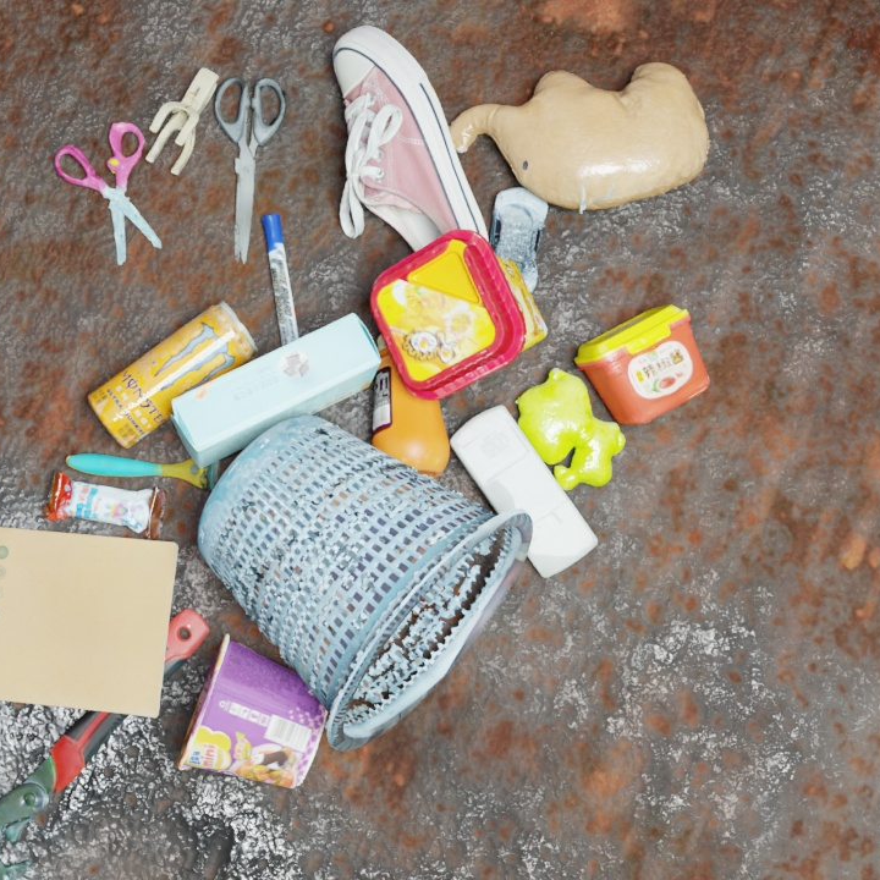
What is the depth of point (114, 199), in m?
1.014
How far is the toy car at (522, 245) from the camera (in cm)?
99.8
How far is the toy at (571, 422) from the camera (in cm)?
97.0
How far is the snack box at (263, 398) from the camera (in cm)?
93.7
